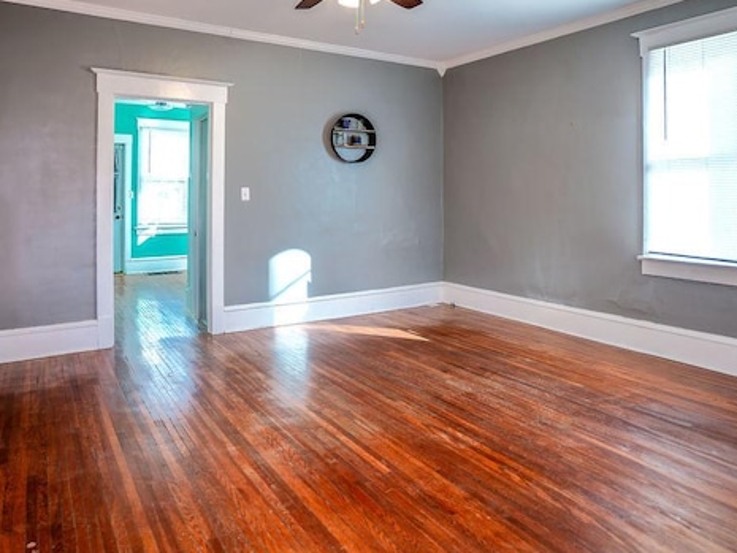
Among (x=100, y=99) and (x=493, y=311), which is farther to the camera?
(x=493, y=311)

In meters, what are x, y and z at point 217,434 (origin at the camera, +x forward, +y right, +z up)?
(3.09, -0.80, -0.84)

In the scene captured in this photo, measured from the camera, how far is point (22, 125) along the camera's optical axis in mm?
4349

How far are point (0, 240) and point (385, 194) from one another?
3.61 m

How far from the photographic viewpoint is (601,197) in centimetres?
500

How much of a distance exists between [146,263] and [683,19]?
330 inches

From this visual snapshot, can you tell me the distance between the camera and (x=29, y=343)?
4470 mm

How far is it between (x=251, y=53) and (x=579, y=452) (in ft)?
14.3

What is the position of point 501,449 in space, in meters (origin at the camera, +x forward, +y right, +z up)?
(2.92, 0.67, -0.87)

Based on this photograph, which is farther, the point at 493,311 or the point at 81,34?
the point at 493,311

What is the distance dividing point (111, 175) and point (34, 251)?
84cm

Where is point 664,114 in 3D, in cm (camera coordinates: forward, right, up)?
(444, 227, 124)

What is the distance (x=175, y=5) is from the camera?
4.51 m

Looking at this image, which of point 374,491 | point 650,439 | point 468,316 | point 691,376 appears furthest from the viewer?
point 468,316

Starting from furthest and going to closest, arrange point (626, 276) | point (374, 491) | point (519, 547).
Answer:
point (626, 276) → point (374, 491) → point (519, 547)

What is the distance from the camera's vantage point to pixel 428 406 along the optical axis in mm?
3518

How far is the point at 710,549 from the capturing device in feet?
6.81

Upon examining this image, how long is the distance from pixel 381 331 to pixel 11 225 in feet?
10.3

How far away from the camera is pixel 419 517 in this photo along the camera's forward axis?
2.29 m

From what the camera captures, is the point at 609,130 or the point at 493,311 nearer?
the point at 609,130

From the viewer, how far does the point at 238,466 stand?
8.95 ft

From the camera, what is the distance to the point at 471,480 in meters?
2.60

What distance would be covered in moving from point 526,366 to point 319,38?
357 centimetres
